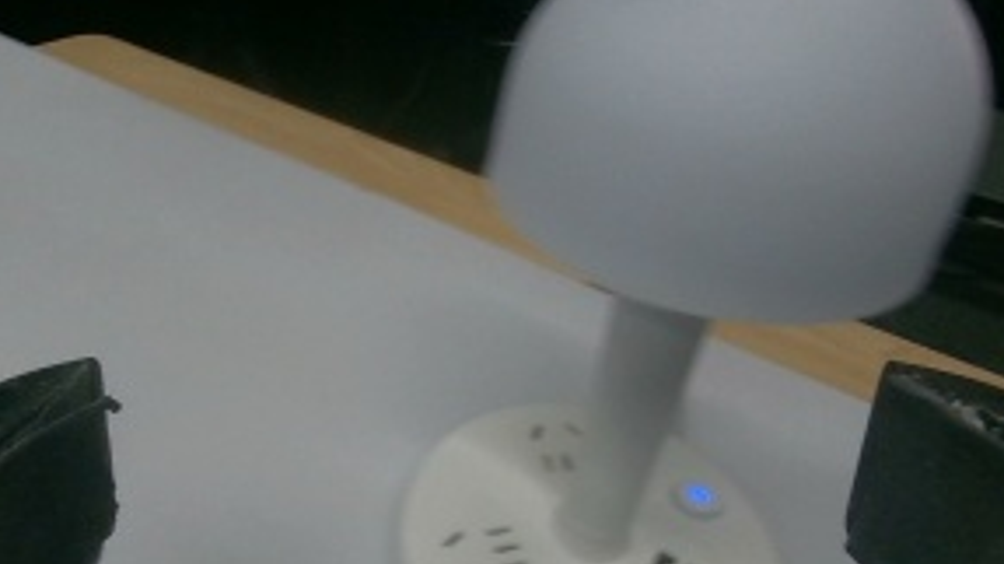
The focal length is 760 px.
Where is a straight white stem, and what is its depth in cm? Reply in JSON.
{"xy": [645, 355], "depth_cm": 17.9}
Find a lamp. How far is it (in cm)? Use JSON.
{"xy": [743, 113], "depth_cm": 12.3}
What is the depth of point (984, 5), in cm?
130.9
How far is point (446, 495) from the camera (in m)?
0.240
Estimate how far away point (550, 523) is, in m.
0.233
